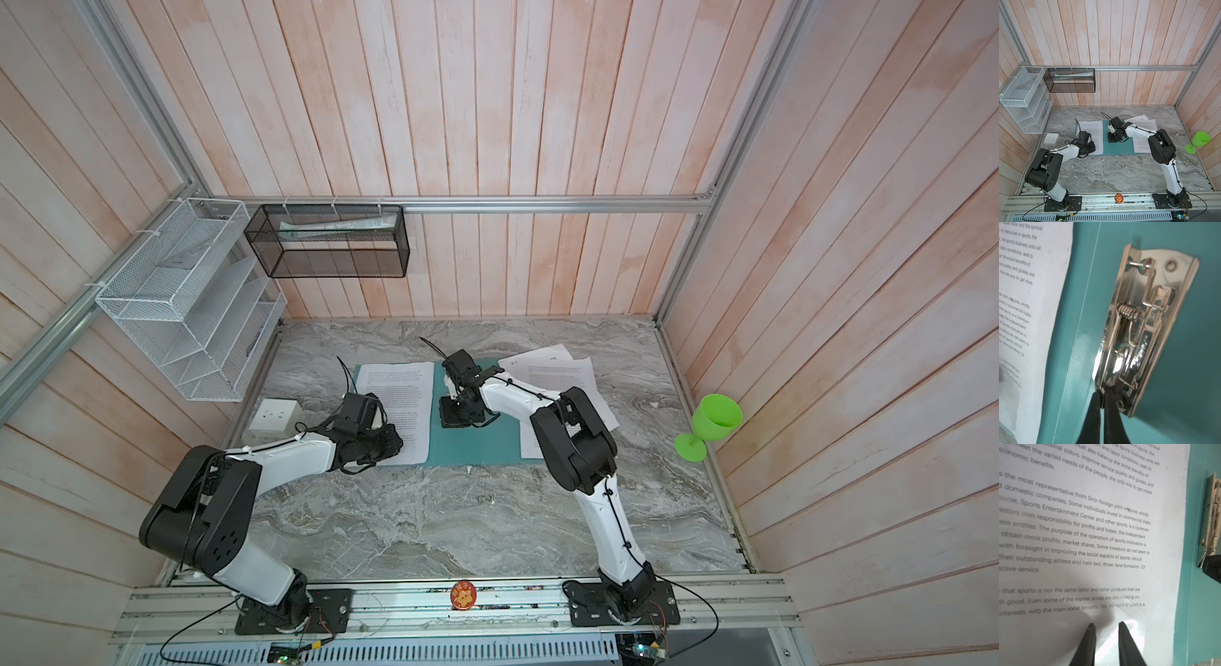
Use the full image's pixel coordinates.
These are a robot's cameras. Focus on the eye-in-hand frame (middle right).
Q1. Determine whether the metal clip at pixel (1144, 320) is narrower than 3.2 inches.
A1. yes

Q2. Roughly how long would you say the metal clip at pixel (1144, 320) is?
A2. 3.4 inches

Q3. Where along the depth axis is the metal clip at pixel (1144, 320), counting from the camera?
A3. 2.9 inches

